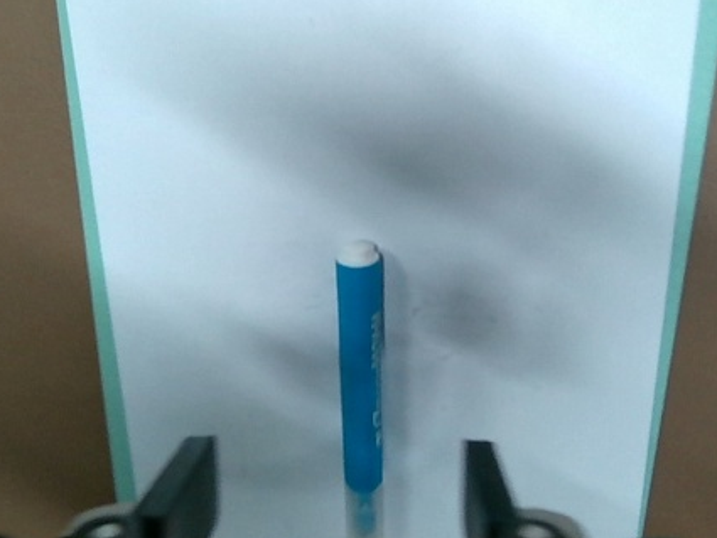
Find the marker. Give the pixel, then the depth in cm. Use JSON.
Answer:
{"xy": [361, 368], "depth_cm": 23.8}

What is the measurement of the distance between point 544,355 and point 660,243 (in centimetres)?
5.8

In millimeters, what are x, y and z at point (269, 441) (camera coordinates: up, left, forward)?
(-70, 36, 273)

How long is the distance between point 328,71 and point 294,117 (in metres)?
0.020

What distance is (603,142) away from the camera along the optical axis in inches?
8.39

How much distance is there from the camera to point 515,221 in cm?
22.7

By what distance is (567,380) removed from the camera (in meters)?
0.243

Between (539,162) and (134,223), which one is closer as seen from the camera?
(539,162)

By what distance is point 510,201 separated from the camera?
22.5cm

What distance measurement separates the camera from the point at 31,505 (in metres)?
0.306

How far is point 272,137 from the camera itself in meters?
0.230

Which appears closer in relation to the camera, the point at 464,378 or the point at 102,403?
the point at 464,378

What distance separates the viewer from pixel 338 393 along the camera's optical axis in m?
0.261

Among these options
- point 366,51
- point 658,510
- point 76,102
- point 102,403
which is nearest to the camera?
point 366,51

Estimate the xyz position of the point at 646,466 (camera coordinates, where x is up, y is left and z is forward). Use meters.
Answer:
(-0.076, -0.112, 0.251)

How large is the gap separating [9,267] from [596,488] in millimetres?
249

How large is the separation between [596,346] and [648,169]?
0.220ft

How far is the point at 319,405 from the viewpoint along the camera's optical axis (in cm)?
26.4
